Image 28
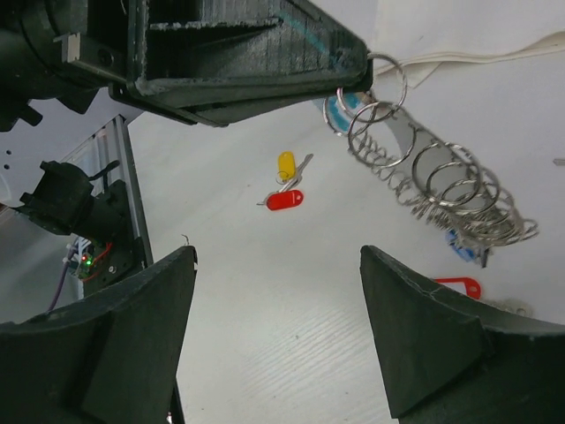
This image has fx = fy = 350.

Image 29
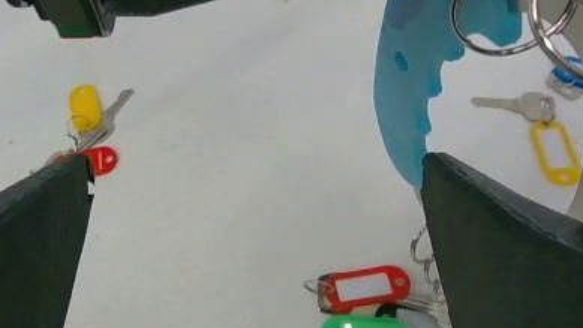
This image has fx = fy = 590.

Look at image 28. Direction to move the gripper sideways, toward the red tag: right.
